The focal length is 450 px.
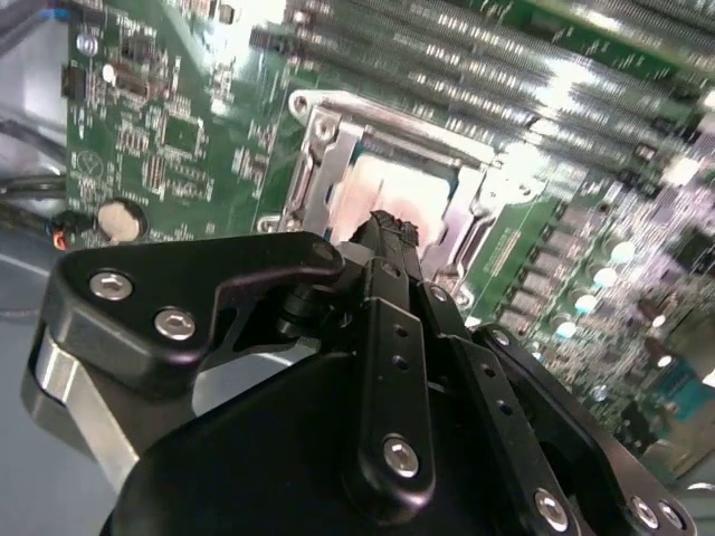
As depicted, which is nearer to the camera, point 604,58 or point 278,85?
point 604,58

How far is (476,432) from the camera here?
3.11 inches

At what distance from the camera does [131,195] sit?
0.201 metres

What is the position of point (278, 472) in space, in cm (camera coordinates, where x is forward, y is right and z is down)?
(6.0, -1.0, 2.8)

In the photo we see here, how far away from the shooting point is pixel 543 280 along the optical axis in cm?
18.5

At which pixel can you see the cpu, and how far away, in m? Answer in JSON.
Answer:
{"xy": [385, 184], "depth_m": 0.174}

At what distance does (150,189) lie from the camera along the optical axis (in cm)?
19.8

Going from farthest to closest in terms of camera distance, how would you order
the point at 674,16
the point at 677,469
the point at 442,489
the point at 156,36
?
the point at 677,469
the point at 156,36
the point at 674,16
the point at 442,489

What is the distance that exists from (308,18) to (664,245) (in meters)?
0.163

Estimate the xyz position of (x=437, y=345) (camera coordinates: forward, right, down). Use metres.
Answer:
(0.104, 0.019, 0.019)

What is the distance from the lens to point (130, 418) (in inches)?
2.51

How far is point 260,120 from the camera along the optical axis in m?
0.177

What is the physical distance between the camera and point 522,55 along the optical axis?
0.152 metres

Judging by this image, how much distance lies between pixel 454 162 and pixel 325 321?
92mm

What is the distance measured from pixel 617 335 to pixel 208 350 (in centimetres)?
19.2

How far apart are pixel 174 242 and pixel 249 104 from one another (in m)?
0.107

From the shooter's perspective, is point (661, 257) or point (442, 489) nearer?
point (442, 489)

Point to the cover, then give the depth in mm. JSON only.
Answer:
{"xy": [326, 146], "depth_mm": 172}

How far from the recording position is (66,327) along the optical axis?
0.065 meters
